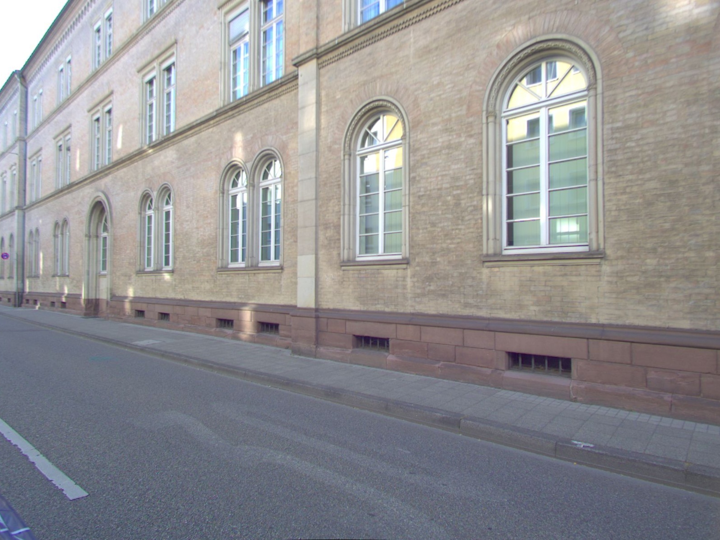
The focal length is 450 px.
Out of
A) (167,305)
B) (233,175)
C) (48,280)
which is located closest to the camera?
(233,175)

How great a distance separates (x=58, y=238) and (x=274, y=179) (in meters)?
18.1

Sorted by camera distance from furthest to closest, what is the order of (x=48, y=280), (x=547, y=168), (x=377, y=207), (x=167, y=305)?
(x=48, y=280) > (x=167, y=305) > (x=377, y=207) > (x=547, y=168)

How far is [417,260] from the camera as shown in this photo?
730 centimetres

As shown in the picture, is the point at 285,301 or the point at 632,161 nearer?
the point at 632,161

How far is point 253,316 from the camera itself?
1059cm

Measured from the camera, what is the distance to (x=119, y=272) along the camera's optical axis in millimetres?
16479

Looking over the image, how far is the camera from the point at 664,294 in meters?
5.13

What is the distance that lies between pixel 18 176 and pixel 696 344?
3333cm

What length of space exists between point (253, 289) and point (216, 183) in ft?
10.7

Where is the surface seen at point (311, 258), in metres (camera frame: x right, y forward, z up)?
(-0.96, 8.84, 0.21)

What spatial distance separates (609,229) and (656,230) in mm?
465

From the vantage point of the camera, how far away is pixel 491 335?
21.0 ft

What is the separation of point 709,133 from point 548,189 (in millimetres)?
1760

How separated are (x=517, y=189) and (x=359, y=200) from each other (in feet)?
9.42

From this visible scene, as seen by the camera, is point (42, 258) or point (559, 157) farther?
point (42, 258)

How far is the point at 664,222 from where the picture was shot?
516cm

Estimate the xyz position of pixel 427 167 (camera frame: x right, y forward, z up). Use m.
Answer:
(1.07, 7.22, 1.59)

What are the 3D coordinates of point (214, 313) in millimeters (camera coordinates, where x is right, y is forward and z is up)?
(-3880, 11793, -1131)

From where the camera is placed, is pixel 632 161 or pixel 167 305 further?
pixel 167 305

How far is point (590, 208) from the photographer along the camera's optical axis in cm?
626

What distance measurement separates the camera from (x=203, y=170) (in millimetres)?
12485

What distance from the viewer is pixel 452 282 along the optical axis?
688cm
